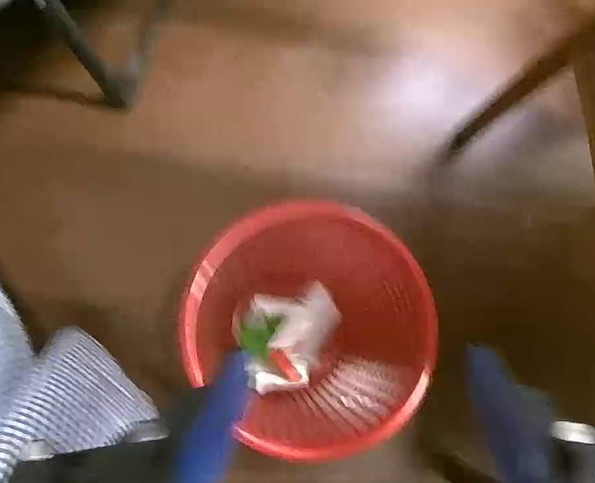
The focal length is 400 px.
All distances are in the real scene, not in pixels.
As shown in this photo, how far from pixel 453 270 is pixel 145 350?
0.42m

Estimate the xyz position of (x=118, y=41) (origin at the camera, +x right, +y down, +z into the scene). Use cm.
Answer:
(-29.0, -30.6, 52.9)

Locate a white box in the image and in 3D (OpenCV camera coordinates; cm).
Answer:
(311, 321), at (1.4, 8.5, 42.5)

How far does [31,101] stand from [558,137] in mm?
915

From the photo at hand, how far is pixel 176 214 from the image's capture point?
1.614ft

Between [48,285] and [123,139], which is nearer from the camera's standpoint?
[48,285]

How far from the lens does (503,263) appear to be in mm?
551

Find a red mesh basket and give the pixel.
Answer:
(399, 302)

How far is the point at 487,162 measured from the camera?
0.59m

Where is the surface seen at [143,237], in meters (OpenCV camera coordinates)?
(-0.193, -0.005, 0.479)

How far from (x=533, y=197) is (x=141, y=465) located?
26.94 inches

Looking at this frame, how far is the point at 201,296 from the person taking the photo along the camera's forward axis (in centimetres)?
30.2

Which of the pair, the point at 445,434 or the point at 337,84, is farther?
the point at 337,84

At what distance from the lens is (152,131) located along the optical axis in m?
0.51

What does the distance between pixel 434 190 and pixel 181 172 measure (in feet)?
1.16

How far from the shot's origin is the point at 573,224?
1.954 ft

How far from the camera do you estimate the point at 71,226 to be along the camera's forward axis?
46.6cm

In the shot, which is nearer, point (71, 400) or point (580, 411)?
point (71, 400)

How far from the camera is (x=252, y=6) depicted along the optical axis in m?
0.58
